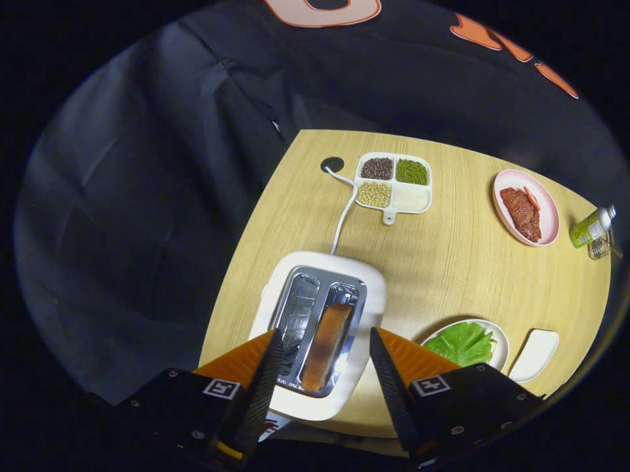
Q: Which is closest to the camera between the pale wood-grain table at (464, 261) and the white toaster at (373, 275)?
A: The white toaster sits closer.
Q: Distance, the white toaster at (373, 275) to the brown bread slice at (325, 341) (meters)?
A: Just about 0.084 m.
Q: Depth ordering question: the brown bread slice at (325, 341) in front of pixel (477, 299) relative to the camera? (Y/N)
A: Y
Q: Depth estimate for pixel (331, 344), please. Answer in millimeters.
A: 155 mm, roughly.
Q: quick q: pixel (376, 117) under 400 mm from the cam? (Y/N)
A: N
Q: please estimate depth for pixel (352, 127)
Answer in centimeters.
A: Looks like 68.0 cm.
